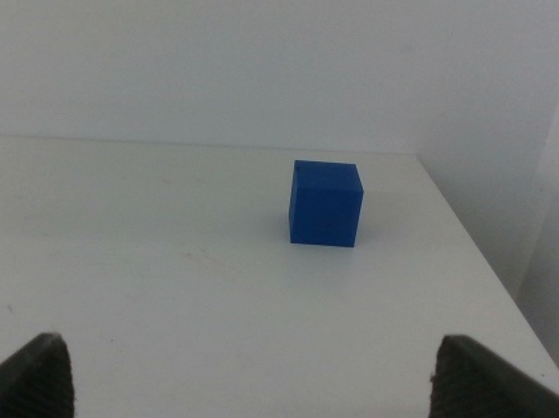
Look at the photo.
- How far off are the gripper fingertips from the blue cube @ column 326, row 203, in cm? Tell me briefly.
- Roughly 34.3 cm.
